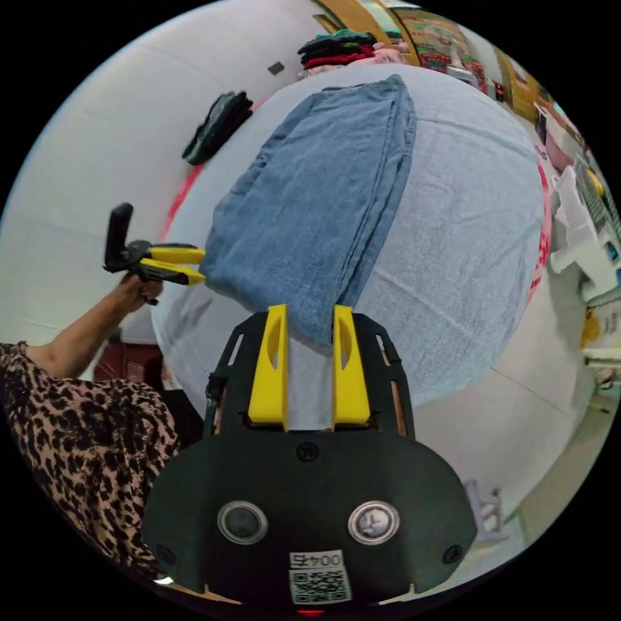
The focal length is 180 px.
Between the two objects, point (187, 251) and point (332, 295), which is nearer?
point (332, 295)

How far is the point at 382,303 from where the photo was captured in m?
0.177

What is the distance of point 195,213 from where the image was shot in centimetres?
43.2

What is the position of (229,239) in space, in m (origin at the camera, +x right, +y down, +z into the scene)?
(-0.141, -0.133, 0.277)

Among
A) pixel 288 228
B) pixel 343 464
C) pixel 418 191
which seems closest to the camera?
pixel 343 464

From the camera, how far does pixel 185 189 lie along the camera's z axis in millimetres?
589

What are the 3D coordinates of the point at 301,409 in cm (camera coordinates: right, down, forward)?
(-1.4, 11.5, 20.8)

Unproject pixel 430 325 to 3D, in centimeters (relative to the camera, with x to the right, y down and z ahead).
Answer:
(11.4, 0.9, 15.2)

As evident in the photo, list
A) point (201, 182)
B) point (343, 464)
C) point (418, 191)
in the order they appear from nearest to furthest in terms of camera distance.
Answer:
point (343, 464), point (418, 191), point (201, 182)

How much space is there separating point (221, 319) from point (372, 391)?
302 mm

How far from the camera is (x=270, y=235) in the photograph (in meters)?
0.241

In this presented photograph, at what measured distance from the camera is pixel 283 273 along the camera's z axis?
21.7cm

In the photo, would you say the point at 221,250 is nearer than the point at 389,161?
No

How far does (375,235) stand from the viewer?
178mm

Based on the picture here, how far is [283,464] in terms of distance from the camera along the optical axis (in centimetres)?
4.2

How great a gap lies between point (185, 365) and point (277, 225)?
37.9 centimetres

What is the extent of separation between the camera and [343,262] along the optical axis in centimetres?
17.8

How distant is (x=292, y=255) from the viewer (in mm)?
217

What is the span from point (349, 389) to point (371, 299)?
0.132 meters

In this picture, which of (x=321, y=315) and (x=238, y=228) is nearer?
(x=321, y=315)

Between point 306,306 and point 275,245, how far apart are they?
103mm

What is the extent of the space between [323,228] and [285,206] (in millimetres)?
85

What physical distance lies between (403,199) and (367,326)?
18.1cm
